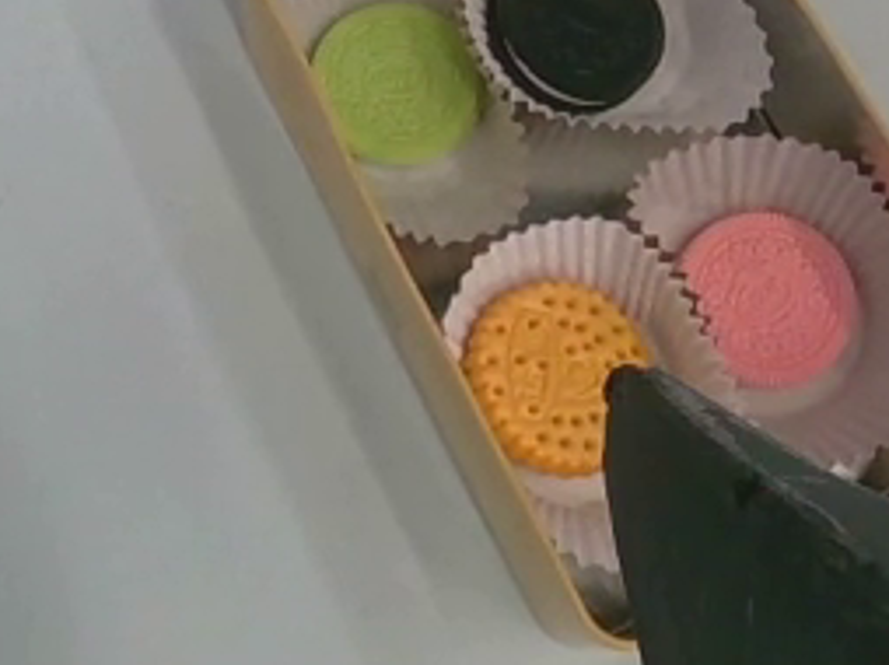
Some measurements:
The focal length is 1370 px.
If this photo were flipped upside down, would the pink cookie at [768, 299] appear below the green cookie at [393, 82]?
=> No.
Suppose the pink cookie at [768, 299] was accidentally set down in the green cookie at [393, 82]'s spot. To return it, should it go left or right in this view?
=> Right.
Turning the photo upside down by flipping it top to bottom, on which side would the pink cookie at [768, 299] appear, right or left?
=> Right.
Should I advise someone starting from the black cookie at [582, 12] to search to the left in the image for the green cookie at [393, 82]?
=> Yes.
